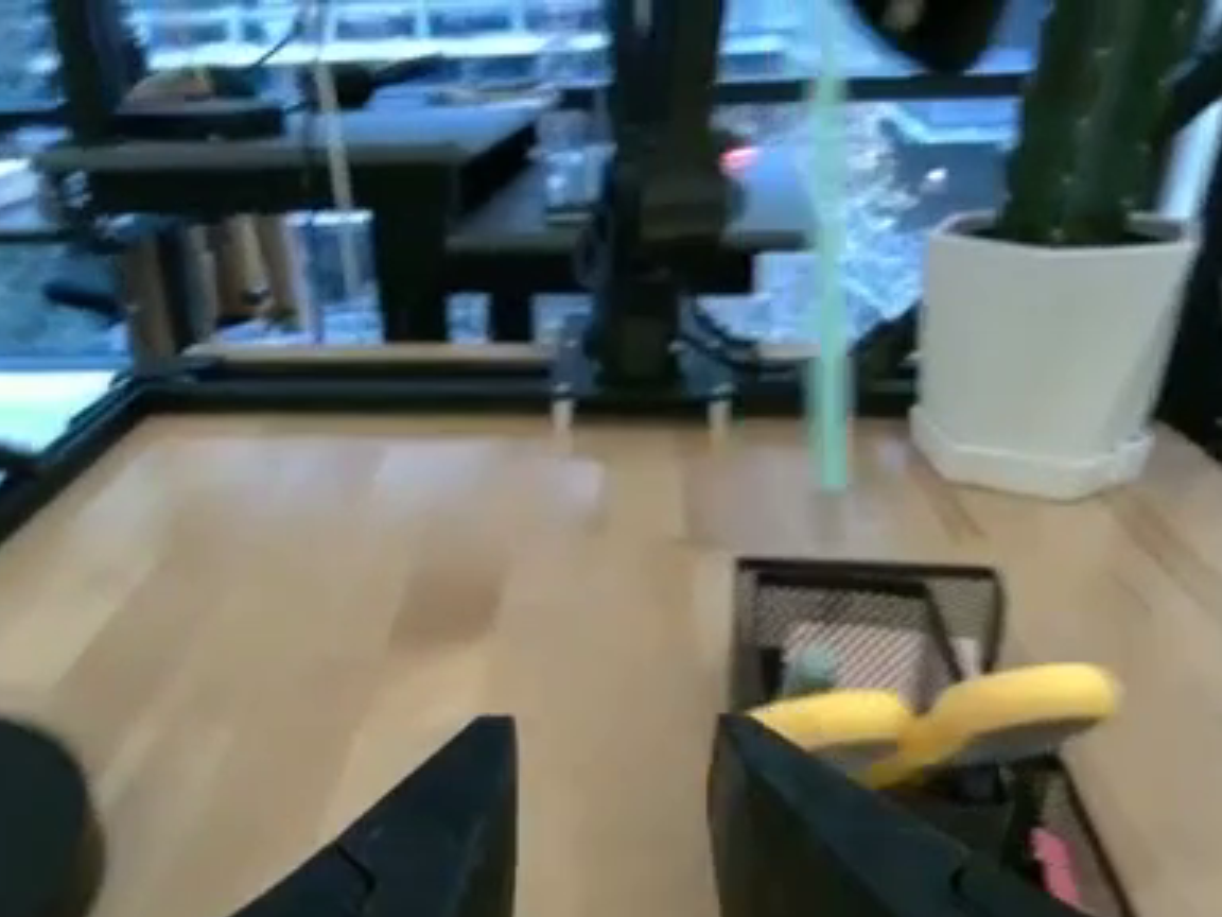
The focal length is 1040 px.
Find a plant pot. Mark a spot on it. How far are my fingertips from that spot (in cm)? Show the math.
Where the fingertips would meet: pixel (595, 763), depth ≈ 11.0 cm
Plant pot: pixel (1045, 316), depth ≈ 54.1 cm
Ahead = object depth - fingertip depth = 54.1 - 11.0 = 43.1 cm
Right of the fingertips ≈ 27.8 cm
Down from the fingertips ≈ -16.0 cm
Total distance = √(ahead² + right² + down²) = √(43.1² + 27.8² + (-16.0)²) = 53.7 cm
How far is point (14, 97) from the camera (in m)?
2.522
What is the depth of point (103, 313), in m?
3.048
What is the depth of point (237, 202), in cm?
105.0
